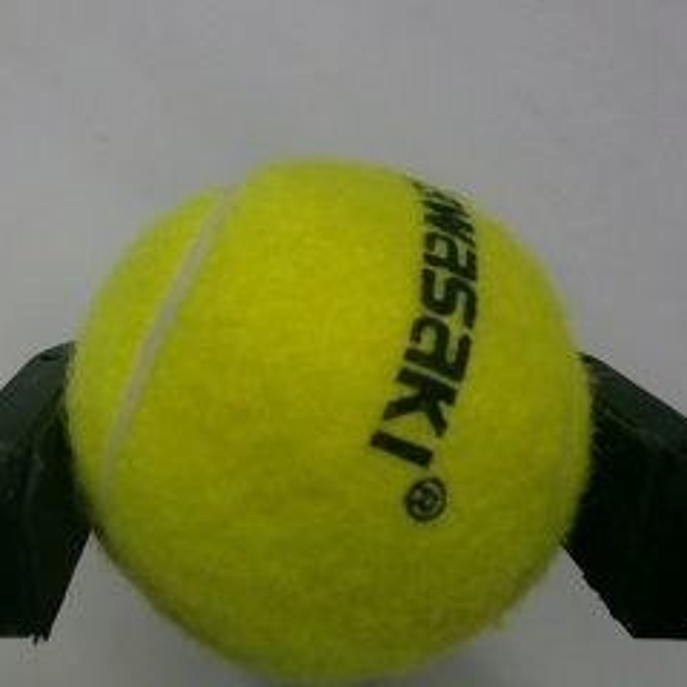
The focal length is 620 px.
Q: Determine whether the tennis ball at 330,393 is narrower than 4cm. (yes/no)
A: no
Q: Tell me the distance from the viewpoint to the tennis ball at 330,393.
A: ~5.9cm
